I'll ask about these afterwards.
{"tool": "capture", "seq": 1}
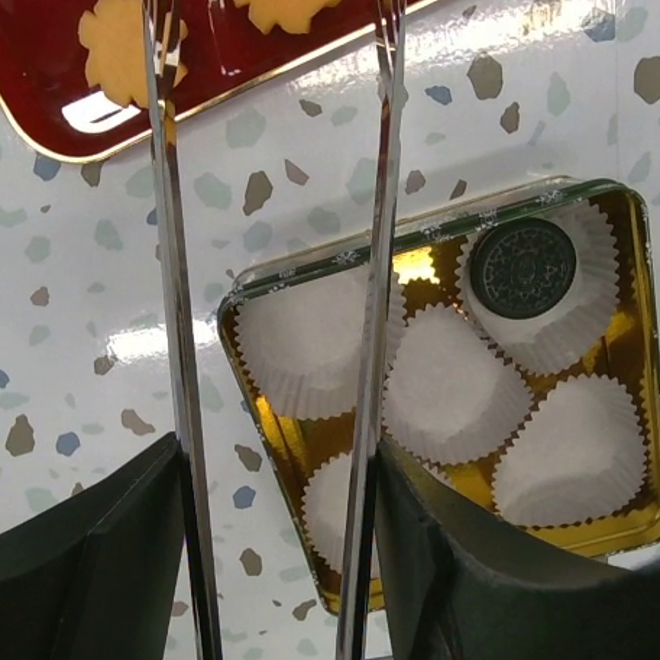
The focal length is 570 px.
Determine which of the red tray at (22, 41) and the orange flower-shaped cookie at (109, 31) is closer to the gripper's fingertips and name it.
orange flower-shaped cookie
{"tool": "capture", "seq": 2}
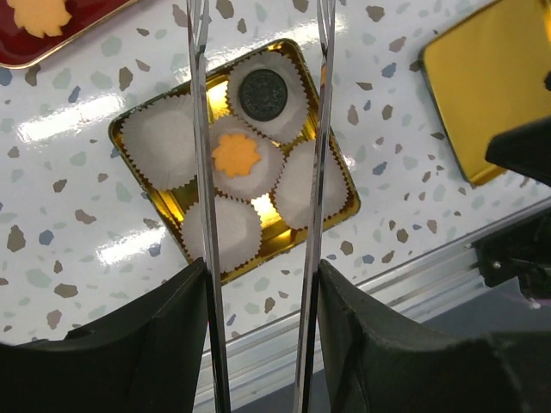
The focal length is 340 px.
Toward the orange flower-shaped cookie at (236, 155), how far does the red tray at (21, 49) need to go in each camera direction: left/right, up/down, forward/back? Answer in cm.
17.2 to the right; 8.1 down; 4.0 forward
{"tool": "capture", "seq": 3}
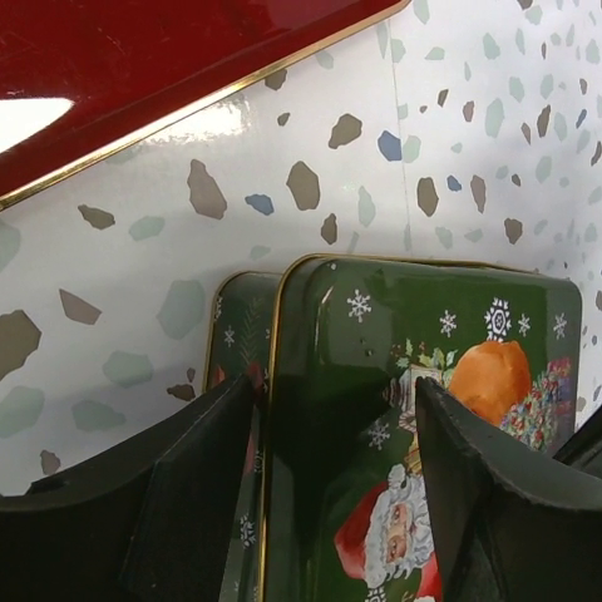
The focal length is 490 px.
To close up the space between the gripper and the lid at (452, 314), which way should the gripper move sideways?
right
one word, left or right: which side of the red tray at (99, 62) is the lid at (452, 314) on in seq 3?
right
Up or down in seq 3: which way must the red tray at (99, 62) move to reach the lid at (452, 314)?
down
